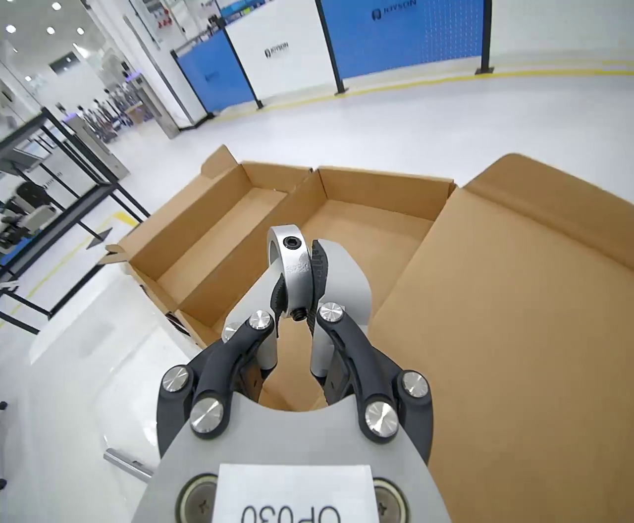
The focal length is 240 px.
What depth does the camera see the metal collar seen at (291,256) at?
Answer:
about 11.5 cm
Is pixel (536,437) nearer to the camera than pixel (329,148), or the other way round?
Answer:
pixel (536,437)
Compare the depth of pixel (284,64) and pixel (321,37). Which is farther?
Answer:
pixel (284,64)
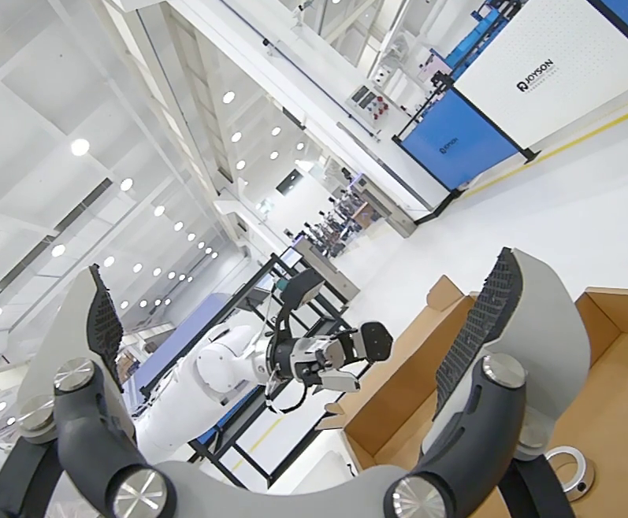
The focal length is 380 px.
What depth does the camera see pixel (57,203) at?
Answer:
about 455.6 cm
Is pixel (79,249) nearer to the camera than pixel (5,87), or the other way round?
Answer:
pixel (5,87)
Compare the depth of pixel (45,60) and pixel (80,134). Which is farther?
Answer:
pixel (80,134)
